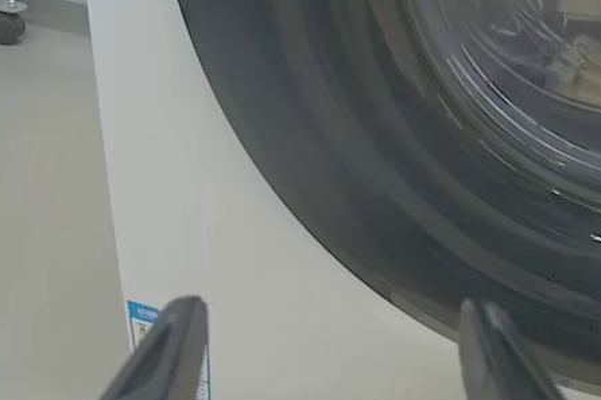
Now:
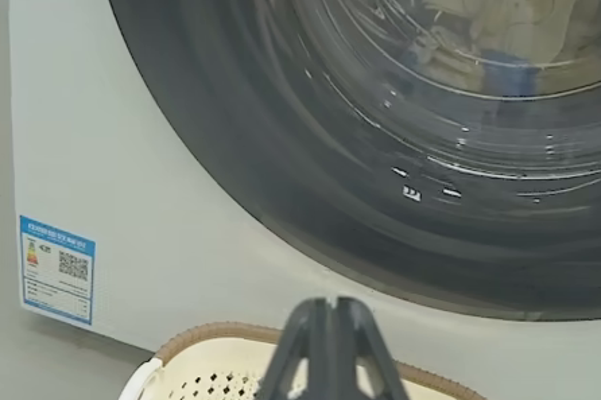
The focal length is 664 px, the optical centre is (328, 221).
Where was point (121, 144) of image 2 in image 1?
[226, 218]
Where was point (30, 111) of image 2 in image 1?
[125, 190]
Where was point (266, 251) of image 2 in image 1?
[398, 323]
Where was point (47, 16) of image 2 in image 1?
[133, 87]
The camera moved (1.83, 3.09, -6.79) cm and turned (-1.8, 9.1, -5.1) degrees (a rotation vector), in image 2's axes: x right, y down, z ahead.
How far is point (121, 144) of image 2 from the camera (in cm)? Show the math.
In image 1: (226, 218)
Lens distortion: small
Without the rotation = (226, 218) rotated by (1.8, -9.1, 5.1) degrees = (116, 182)
Parallax in y = 182 - 144 = 38 px
Pixels from centre = 182 - 221 = -39 px
Depth = (focal length * move down - pixels from centre * move ahead) / parallax = (664 * 3.09 - (-39) * (-6.79)) / 38 = (2051.76 - 264.81) / 38 = 1786.95 / 38 = 47.0 cm
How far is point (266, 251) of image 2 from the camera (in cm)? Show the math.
In image 1: (398, 323)
Lens distortion: small
Without the rotation = (398, 323) rotated by (1.8, -9.1, 5.1) degrees = (284, 303)
Parallax in y = 303 - 251 = 52 px
Pixels from centre = 303 - 221 = 82 px
Depth = (focal length * move down - pixels from centre * move ahead) / parallax = (664 * 3.09 - 82 * (-6.79)) / 52 = (2051.76 - (-556.78)) / 52 = 2608.54 / 52 = 50.2 cm
